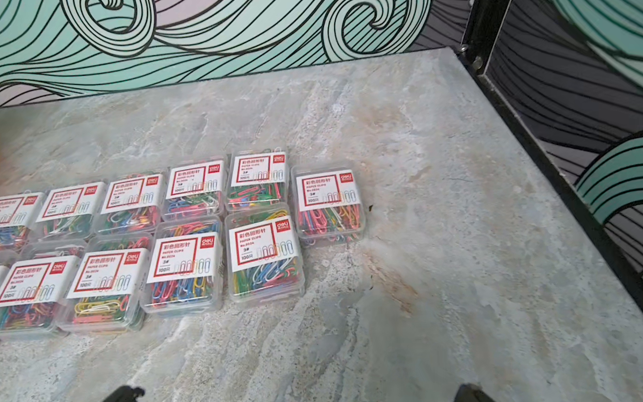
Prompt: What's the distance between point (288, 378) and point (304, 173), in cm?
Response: 17.5 cm

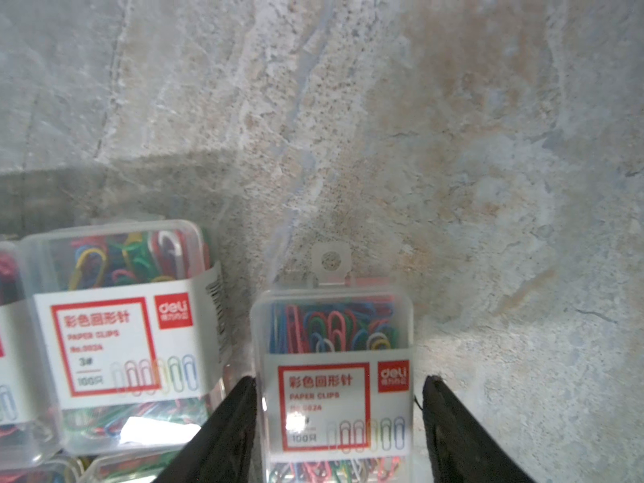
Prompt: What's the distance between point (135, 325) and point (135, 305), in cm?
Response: 0.6 cm

